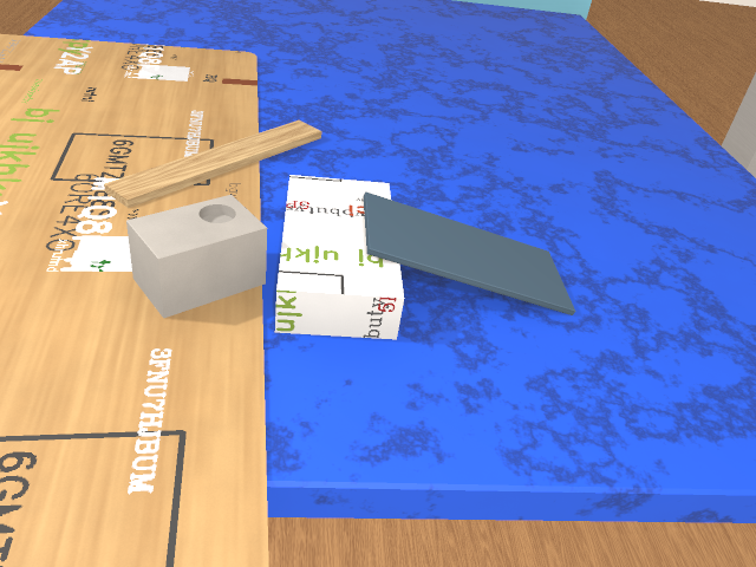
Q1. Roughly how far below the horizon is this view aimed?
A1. 37 deg

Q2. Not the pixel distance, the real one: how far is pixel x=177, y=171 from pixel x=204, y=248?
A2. 154 mm

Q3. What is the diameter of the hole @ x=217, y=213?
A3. 21 mm

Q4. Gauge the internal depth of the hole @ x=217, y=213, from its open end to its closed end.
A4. 7 mm

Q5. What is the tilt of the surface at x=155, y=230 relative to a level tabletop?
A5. 0 deg

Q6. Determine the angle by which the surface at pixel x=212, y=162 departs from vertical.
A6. 89 deg

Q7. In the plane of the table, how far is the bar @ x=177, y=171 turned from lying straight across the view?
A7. 50 deg

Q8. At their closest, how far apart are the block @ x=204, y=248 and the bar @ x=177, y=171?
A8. 77 mm

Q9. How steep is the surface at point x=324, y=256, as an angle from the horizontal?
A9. 0 deg

